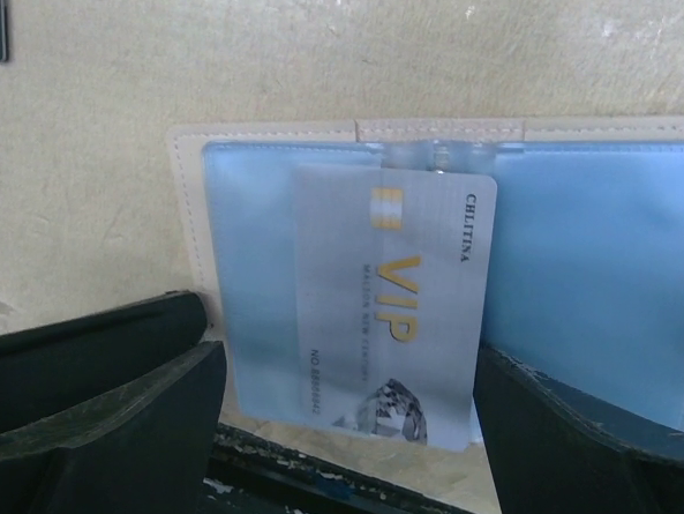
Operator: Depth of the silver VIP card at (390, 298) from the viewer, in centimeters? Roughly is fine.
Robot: roughly 14 centimeters
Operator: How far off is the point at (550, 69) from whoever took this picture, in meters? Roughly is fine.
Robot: roughly 0.12 meters
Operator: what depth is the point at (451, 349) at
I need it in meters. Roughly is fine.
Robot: roughly 0.14 meters
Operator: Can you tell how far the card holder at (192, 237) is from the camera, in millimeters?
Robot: roughly 166 millimeters
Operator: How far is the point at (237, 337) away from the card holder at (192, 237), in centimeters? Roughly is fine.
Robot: roughly 4 centimeters
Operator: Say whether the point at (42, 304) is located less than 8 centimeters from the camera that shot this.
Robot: no
